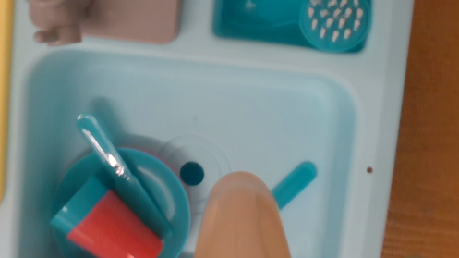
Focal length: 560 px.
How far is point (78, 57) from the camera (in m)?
0.37
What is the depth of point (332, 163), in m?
0.39
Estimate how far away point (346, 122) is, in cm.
36.3
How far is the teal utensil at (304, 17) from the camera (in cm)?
36.0
